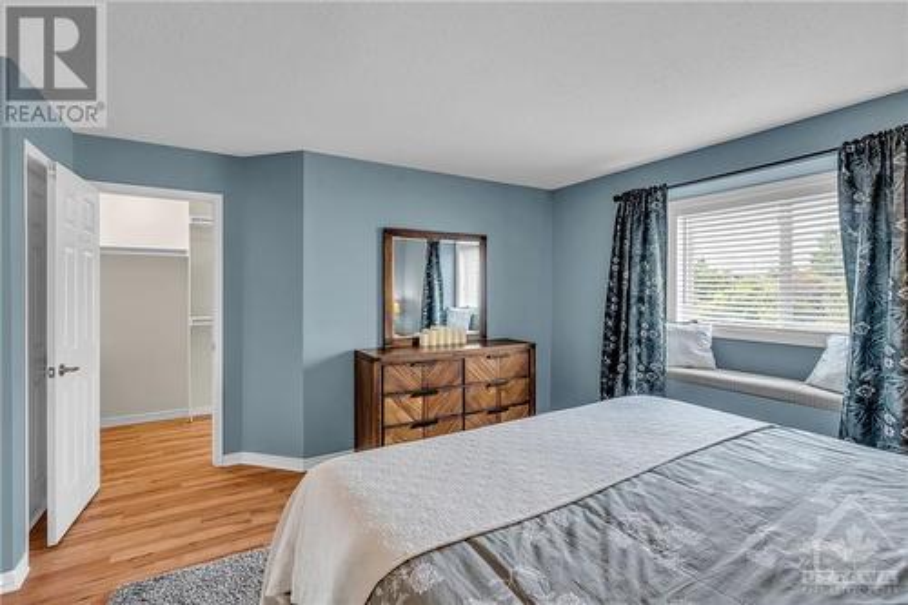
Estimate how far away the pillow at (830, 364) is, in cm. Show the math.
Edge pixels: (834, 334), (834, 393)
Real size ≈ 34.7 cm
Apparent size = 393 - 334 = 59 px
Focal length ≈ 460 px
Depth = focal length × real size / apparent size = 460 × 34.7 / 59 = 270.5 cm
